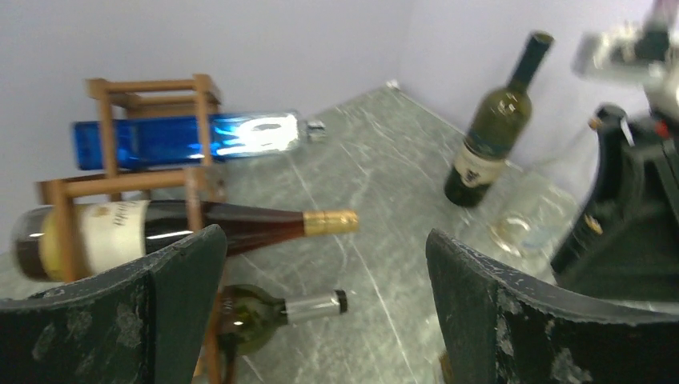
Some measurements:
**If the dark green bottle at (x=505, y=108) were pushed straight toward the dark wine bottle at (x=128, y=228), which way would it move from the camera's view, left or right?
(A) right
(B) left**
B

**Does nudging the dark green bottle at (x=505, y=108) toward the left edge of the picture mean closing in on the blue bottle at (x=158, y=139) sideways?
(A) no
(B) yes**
B

